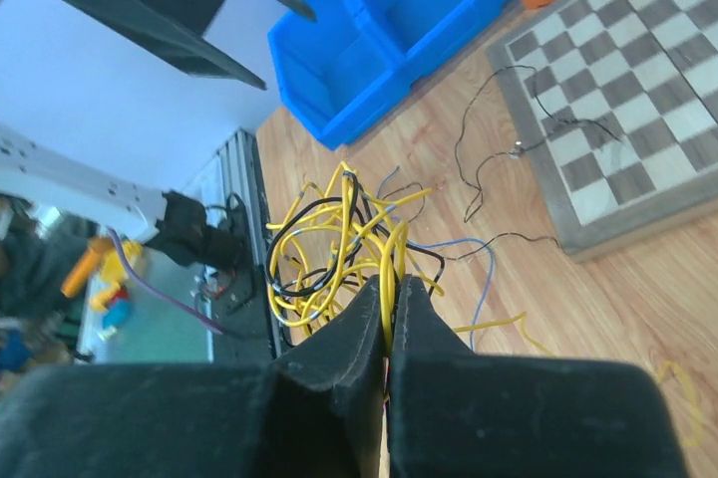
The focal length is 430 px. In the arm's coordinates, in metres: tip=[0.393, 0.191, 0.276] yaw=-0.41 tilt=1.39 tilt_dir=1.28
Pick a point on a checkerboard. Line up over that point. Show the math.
Checkerboard: at (700, 77)
Spot straight below the gripper: (576, 383)
Gap right in the picture ≈ 0.149 m
Gap up in the picture ≈ 0.225 m
Picture right, in the arm's axes = (cos(yaw), sin(yaw)) = (cos(-0.41), sin(-0.41)) = (0.917, -0.399)
Picture up, in the arm's axes = (-sin(yaw), cos(yaw)) = (0.399, 0.917)
Move = gap right × picture right + gap up × picture up = 0.149 × (0.917, -0.399) + 0.225 × (0.399, 0.917) = (0.226, 0.147) m
Target = tip + move = (0.393, 0.191) + (0.226, 0.147) = (0.619, 0.338) m
Distance to move = √(0.226² + 0.147²) = 0.270 m
Lined up already (within 0.02 m)? 0.270 ≥ 0.02, so no
